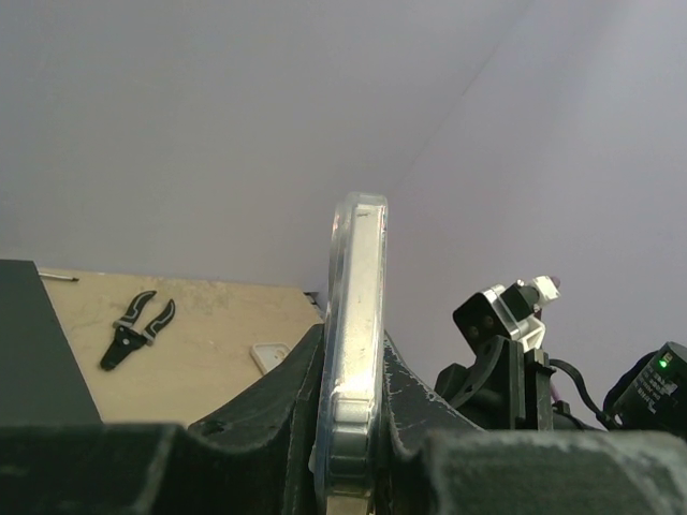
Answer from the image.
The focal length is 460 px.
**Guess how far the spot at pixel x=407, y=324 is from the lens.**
about 905 mm

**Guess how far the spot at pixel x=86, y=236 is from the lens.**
about 646 mm

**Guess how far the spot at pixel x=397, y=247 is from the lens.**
about 938 mm

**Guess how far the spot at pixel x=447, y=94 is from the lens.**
about 851 mm

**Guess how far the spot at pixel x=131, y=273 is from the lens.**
about 729 mm

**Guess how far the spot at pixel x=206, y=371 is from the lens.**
about 657 mm

